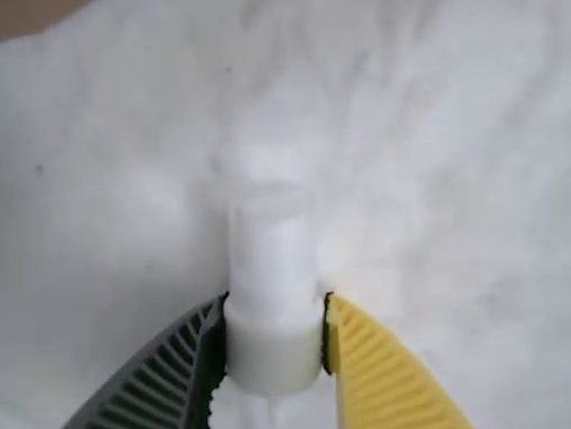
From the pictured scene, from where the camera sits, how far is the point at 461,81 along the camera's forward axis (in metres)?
0.105

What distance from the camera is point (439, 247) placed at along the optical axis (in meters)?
0.118

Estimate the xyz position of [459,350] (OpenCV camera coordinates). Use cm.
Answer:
(4.4, 3.5, 12.9)

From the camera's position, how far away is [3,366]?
130 millimetres

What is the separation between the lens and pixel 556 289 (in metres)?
0.123

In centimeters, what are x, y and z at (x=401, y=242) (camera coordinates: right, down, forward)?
(2.7, 0.6, 11.7)

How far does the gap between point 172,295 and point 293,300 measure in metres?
0.031

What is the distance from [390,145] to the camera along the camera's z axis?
110 mm

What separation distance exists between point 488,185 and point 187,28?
7.1 cm

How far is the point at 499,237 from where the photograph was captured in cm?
11.8

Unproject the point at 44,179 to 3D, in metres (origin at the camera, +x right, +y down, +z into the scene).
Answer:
(-0.052, -0.007, 0.111)

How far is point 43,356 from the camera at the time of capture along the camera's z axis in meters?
0.128

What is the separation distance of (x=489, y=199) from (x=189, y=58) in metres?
0.071

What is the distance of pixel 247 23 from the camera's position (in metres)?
0.100

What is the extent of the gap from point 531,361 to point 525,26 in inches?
3.20

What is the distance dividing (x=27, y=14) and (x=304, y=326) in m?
0.083

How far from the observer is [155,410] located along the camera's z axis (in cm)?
8.9
